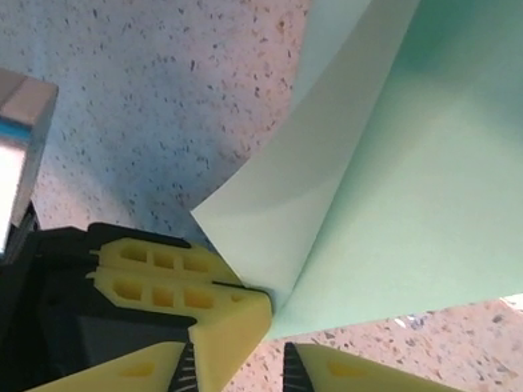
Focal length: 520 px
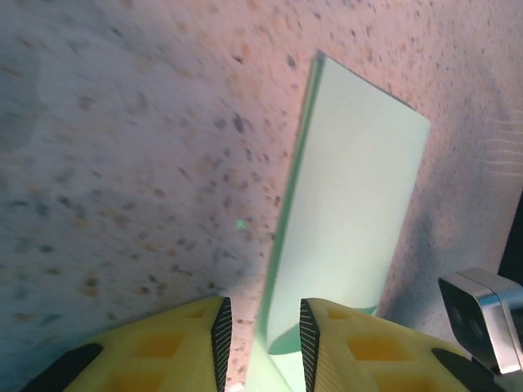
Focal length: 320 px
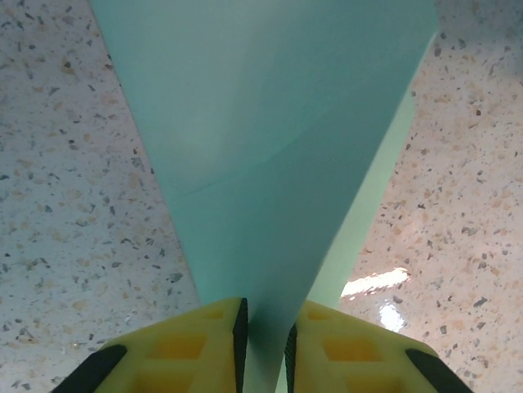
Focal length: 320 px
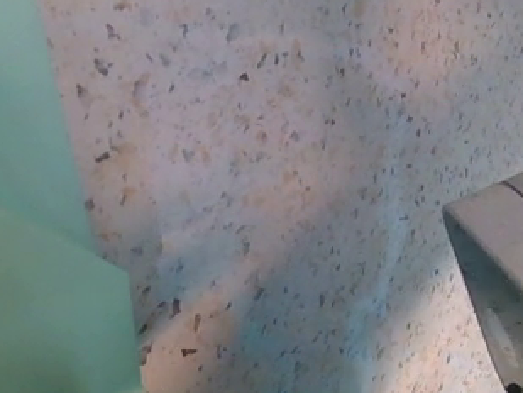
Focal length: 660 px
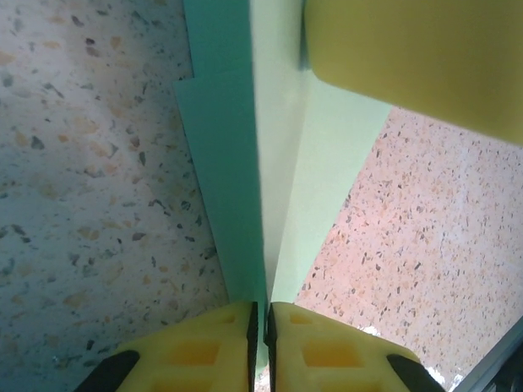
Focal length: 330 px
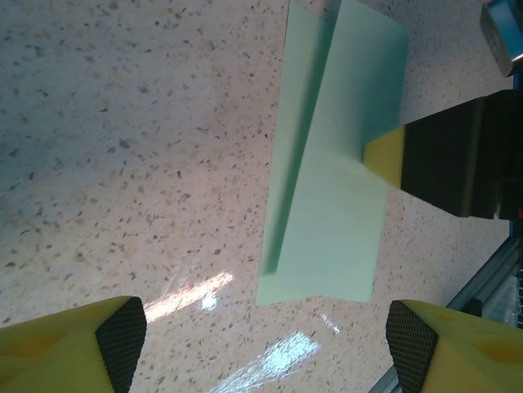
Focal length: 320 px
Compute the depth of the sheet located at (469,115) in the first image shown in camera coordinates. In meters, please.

0.139

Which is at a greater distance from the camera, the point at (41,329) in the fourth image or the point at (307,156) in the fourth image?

point at (307,156) in the fourth image

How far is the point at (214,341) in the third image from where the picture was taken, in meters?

0.065

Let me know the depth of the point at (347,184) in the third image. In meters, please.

0.117

